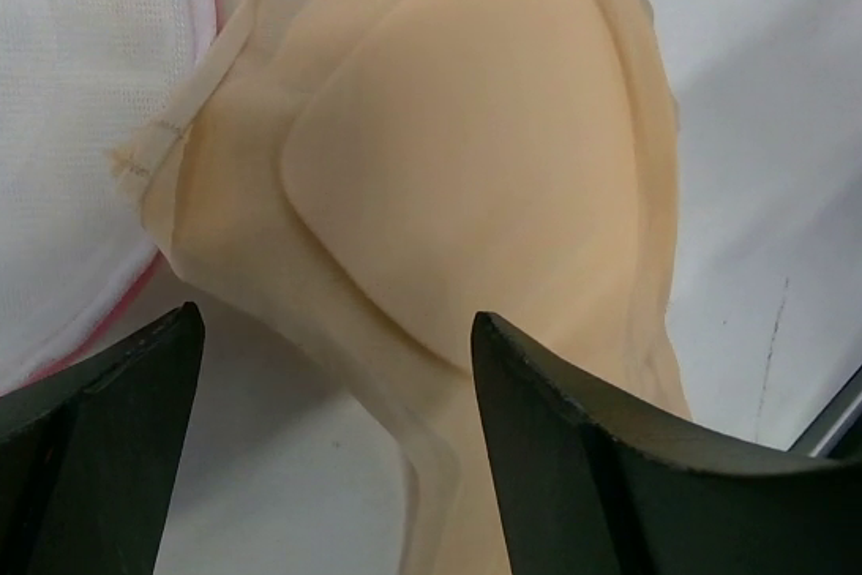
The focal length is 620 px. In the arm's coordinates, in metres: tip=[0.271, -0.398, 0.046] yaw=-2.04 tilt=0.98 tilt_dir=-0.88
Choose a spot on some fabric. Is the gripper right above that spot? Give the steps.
Fabric: pixel (433, 141)
Spot straight below the gripper: (311, 316)
Gap right in the image: about 0.034 m
Gap up in the image: about 0.048 m
Image right, in the arm's axes = (cos(yaw), sin(yaw)) = (cos(-2.04), sin(-2.04)) = (-0.452, -0.892)
Image up, in the arm's axes = (-sin(yaw), cos(yaw)) = (0.892, -0.452)
Move = gap right * image right + gap up * image up = 0.034 * (-0.452, -0.892) + 0.048 * (0.892, -0.452) = (0.027, -0.052) m
Goal = tip + move = (0.271, -0.398) + (0.027, -0.052) = (0.298, -0.450) m
Distance to move = sqrt(0.027^2 + (-0.052)^2) = 0.059 m
Lined up (within 0.02 m)? 0.059 >= 0.02, so no
